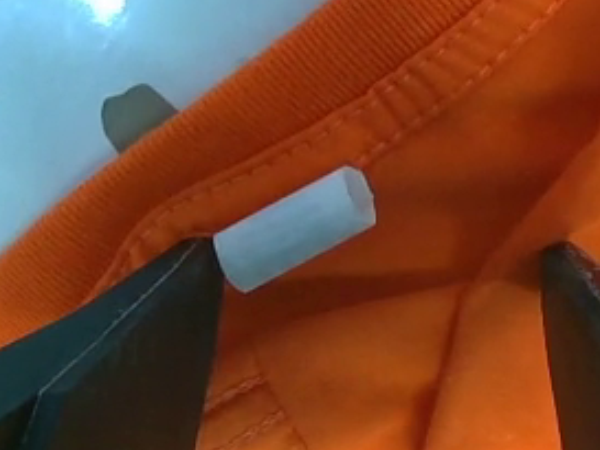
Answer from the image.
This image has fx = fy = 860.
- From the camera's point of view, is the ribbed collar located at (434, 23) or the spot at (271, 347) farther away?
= spot at (271, 347)
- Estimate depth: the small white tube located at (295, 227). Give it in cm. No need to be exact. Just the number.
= 14
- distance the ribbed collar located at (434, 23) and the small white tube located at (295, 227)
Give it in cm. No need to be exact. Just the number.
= 4
